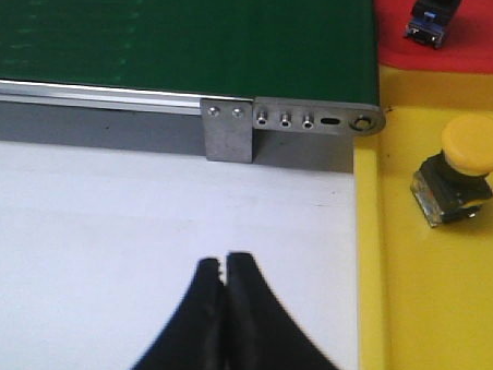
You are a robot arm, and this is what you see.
Query: I'm the arm. In my wrist camera, how far is the yellow tray located at (467, 300) above or below where I'm pointing? Round it.
Result: Down by 5 in
Query: Give the lateral move that would center the gripper on the yellow button located at (477, 142). Round it.
Result: Right by 5 in
Query: remaining gripper advance to the yellow button located at (477, 142)? Round it.
Result: 7 in
Query: Looking down from my wrist, is the yellow tray located at (467, 300) off to my left?
Result: No
Query: How far ahead along the tool axis is the yellow tray located at (467, 300) from the TCP? Round it.
Result: 7 in
